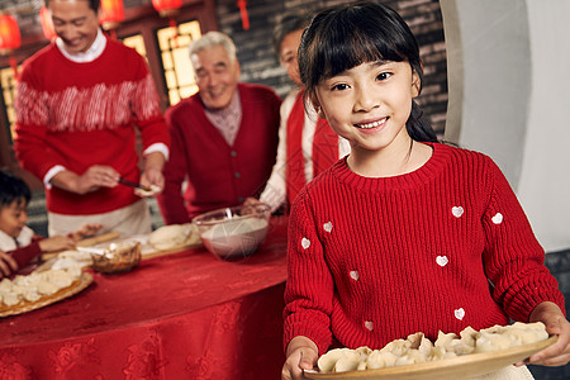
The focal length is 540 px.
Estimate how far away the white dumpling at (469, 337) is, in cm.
86.2
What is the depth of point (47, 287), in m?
1.459
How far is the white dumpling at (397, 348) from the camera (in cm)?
89.1
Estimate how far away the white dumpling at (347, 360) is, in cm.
83.4
